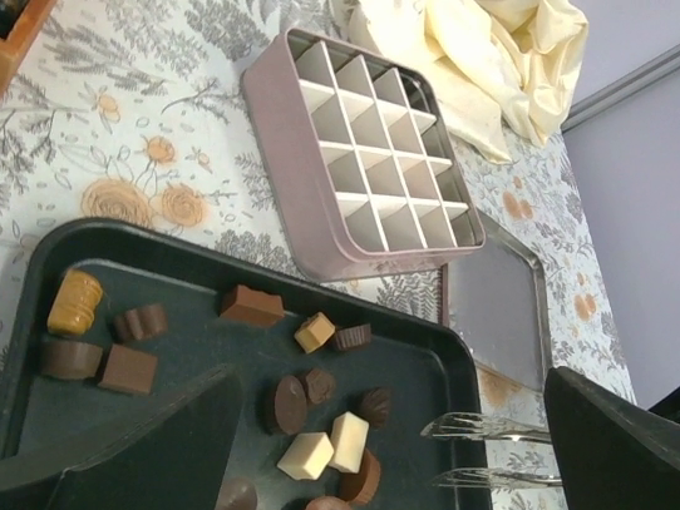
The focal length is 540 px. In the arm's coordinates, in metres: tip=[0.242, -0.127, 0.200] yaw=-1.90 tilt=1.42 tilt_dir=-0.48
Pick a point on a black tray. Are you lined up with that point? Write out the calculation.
Black tray: at (153, 268)
Spot straight below the gripper: (129, 471)
Error right in the picture ≈ -0.014 m (measured in the arm's xy plane; from this camera angle, the point appears right of the landing spot)
Error up in the picture ≈ 0.112 m
Picture right, in the arm's axes = (cos(yaw), sin(yaw)) = (cos(-1.90), sin(-1.90)) = (-0.323, -0.946)
Picture up, in the arm's axes = (-sin(yaw), cos(yaw)) = (0.946, -0.323)
Move = error right × picture right + error up × picture up = -0.014 × (-0.323, -0.946) + 0.112 × (0.946, -0.323) = (0.110, -0.023) m
New position = tip + move = (0.242, -0.127) + (0.110, -0.023) = (0.352, -0.150) m
Length of the move = √(0.110² + (-0.023)²) = 0.112 m
Lined up (within 0.02 m)? 0.112 ≥ 0.02, so no
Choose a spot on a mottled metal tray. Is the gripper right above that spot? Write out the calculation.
Mottled metal tray: at (493, 307)
Spot straight below the gripper: (129, 471)
Error right in the picture ≈ 0.331 m
Error up in the picture ≈ 0.218 m
Picture right, in the arm's axes = (cos(yaw), sin(yaw)) = (cos(-1.90), sin(-1.90)) = (-0.323, -0.946)
Picture up, in the arm's axes = (-sin(yaw), cos(yaw)) = (0.946, -0.323)
Move = error right × picture right + error up × picture up = 0.331 × (-0.323, -0.946) + 0.218 × (0.946, -0.323) = (0.099, -0.384) m
New position = tip + move = (0.242, -0.127) + (0.099, -0.384) = (0.341, -0.511) m
Length of the move = √(0.099² + (-0.384)²) = 0.397 m
Lined up (within 0.02 m)? 0.397 ≥ 0.02, so no
